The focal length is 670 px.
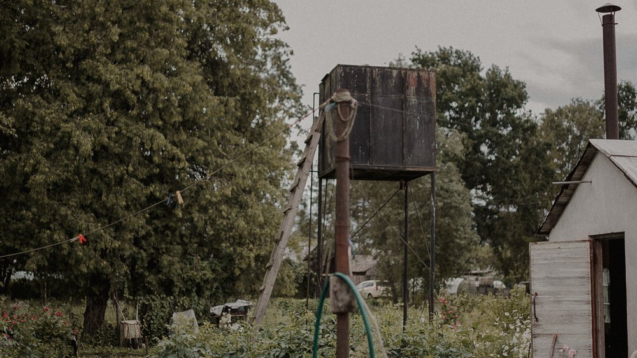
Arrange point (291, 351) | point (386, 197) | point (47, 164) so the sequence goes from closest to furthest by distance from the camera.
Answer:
1. point (291, 351)
2. point (47, 164)
3. point (386, 197)

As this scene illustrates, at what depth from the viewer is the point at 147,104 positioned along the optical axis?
1948 centimetres

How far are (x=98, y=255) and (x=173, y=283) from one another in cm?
333

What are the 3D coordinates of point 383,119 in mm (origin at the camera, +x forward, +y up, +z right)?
(13070, 1158, 1257)

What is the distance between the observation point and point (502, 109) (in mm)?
36844

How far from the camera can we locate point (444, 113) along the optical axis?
3631 centimetres

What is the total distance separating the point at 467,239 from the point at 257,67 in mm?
13118

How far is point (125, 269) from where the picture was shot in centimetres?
1997

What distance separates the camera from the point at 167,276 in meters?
21.3

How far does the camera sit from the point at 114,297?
20969mm

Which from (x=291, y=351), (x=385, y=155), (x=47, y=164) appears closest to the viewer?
(x=291, y=351)

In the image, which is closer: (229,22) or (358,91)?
(358,91)

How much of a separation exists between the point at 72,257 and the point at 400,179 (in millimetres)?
9996

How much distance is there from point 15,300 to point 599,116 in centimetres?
2827

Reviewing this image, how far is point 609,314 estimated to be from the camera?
1198 cm

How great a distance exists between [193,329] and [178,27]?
1203cm

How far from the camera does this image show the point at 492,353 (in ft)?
31.8

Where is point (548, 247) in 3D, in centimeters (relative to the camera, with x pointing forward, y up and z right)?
(1062, -108, 363)

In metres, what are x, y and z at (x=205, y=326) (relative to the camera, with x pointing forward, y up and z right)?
(10.30, -2.26, -1.73)

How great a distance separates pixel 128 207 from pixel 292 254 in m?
12.9

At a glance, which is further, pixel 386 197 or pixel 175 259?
pixel 386 197

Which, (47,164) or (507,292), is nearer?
(47,164)

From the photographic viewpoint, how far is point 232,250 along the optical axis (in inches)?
834
